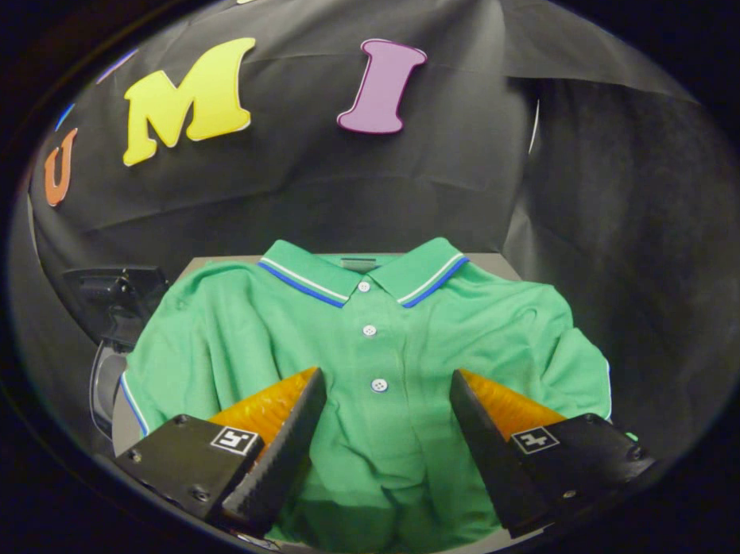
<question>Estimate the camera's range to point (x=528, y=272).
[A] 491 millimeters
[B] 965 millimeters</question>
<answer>[A]</answer>
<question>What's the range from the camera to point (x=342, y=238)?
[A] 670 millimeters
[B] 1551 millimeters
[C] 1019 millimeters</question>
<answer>[A]</answer>
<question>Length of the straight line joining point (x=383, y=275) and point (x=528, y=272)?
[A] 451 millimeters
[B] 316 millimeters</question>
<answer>[A]</answer>
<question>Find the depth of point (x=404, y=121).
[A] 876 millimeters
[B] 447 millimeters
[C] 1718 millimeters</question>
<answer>[B]</answer>
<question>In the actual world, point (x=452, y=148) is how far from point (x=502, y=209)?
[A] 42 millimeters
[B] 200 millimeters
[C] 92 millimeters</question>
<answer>[B]</answer>
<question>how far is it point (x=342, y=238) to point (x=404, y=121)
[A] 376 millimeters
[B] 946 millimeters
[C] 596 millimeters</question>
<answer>[A]</answer>
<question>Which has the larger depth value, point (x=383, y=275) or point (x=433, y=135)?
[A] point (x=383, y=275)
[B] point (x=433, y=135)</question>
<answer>[B]</answer>
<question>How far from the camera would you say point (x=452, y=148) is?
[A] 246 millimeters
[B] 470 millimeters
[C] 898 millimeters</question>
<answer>[B]</answer>
